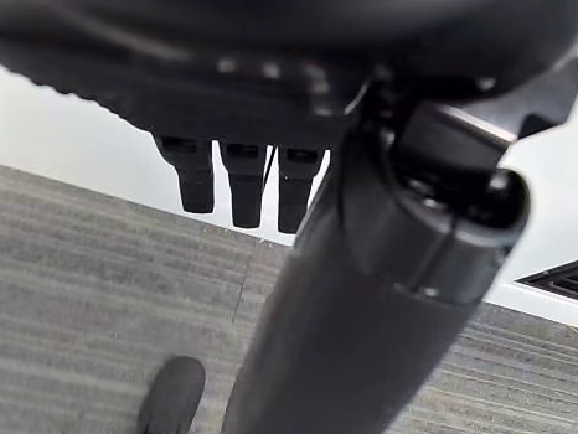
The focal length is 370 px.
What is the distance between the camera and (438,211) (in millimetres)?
51

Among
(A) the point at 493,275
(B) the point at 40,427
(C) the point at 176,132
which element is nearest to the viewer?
(A) the point at 493,275

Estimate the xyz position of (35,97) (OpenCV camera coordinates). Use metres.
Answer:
(-0.277, -0.130, 0.441)

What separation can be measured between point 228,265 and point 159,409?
0.780 ft

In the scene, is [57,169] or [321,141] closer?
[321,141]

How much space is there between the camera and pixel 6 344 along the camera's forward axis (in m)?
0.554

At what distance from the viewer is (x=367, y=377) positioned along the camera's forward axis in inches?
2.47

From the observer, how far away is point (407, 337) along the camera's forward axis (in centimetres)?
5.7

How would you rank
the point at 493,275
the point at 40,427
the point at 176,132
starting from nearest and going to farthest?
the point at 493,275
the point at 176,132
the point at 40,427

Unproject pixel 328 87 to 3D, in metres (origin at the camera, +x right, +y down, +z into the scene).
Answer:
(0.006, -0.018, 0.055)

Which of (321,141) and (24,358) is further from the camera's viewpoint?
(24,358)

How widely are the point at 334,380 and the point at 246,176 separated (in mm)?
92

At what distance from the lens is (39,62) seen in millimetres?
58

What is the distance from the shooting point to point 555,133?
12.48 inches

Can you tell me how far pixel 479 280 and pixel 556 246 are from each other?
0.581m

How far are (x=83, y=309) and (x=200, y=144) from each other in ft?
1.895

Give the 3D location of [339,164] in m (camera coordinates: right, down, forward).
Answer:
(0.008, -0.008, 0.061)

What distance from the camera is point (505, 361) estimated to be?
0.692 meters

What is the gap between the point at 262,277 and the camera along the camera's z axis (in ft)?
2.152

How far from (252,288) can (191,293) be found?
0.099 meters

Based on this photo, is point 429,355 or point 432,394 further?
point 432,394

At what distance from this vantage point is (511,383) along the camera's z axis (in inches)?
26.69

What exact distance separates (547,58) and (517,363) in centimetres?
82.4
